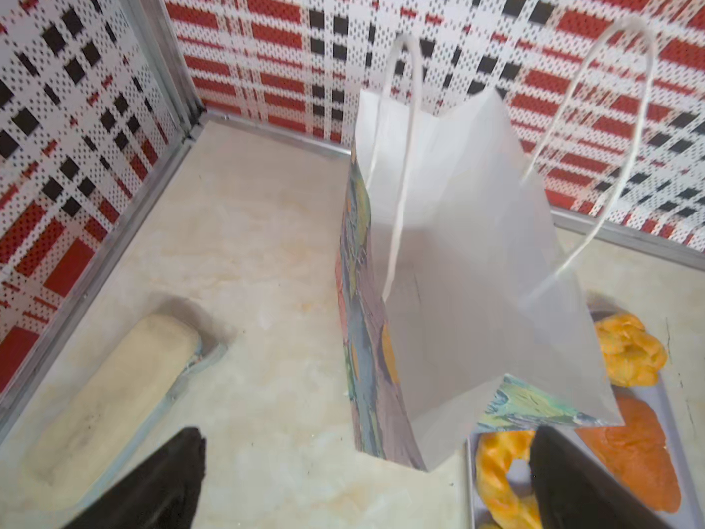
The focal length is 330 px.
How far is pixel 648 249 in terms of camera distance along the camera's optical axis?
0.526 metres

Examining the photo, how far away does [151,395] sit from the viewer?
347 millimetres

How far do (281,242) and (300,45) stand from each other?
0.250 m

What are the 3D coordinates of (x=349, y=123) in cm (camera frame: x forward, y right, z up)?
(54.7, -0.4, 21.7)

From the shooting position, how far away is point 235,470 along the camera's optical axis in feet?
1.188

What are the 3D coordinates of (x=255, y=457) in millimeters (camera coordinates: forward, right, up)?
(368, -103, -192)

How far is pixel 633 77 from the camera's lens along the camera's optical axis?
37.6 centimetres

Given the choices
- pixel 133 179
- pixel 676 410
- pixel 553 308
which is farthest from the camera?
pixel 133 179

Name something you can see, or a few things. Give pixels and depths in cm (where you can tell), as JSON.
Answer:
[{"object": "bag", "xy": [450, 271]}, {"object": "doughnut", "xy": [499, 483], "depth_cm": 34.9}]

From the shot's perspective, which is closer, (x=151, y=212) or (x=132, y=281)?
(x=132, y=281)

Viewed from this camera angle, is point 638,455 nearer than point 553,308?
No

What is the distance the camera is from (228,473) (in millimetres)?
360

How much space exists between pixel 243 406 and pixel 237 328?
0.280 ft

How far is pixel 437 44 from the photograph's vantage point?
15.91 inches

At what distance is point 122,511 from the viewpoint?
0.073m

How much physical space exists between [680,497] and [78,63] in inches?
32.05

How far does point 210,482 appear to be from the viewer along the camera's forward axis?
35.6 cm

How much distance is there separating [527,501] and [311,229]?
15.51 inches
